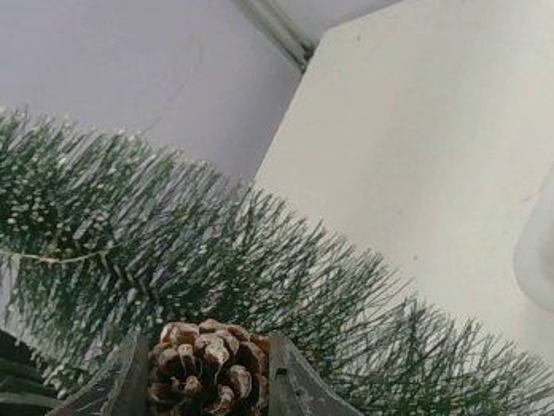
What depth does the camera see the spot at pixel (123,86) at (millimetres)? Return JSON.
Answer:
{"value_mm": 762}
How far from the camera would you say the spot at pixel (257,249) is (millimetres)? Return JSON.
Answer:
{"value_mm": 202}
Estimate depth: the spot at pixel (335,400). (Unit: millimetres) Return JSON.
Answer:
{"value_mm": 102}
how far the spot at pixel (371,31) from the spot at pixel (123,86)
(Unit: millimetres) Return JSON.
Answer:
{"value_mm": 318}
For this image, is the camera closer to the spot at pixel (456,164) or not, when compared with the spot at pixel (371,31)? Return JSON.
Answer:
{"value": true}
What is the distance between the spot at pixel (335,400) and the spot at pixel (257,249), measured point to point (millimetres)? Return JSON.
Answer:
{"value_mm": 102}
